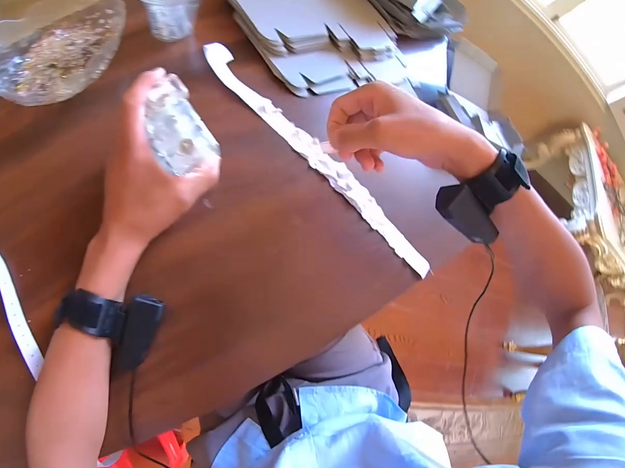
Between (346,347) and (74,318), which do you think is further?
(346,347)

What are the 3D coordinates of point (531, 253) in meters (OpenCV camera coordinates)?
(0.227, 0.017, 0.271)

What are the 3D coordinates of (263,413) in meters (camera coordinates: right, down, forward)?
(-0.064, 0.246, 0.384)

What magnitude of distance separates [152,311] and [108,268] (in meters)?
0.055

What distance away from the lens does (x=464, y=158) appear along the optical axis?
245 millimetres

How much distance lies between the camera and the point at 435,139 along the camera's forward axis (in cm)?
24.3

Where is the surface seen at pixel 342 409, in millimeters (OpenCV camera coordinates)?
(46, 244, 396)

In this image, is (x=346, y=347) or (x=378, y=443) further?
(x=346, y=347)

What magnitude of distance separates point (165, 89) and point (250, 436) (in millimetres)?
427

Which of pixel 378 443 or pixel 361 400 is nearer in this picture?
pixel 378 443

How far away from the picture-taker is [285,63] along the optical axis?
375 millimetres

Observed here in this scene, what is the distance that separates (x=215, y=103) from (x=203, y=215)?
0.139 m

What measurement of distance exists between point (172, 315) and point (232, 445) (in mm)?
224

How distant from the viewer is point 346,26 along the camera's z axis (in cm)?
46.1

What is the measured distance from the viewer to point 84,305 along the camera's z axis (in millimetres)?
214

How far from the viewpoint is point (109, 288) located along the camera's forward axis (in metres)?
0.235

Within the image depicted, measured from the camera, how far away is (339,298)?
355mm

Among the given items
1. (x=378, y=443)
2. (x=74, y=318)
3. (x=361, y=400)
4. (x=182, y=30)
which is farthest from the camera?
(x=361, y=400)

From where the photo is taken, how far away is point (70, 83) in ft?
0.801

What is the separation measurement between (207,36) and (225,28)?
0.029 m

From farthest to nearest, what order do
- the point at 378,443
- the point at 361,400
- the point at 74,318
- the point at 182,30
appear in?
the point at 361,400, the point at 182,30, the point at 378,443, the point at 74,318

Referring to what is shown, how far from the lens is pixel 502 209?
0.262 m

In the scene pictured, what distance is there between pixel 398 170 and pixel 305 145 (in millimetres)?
873
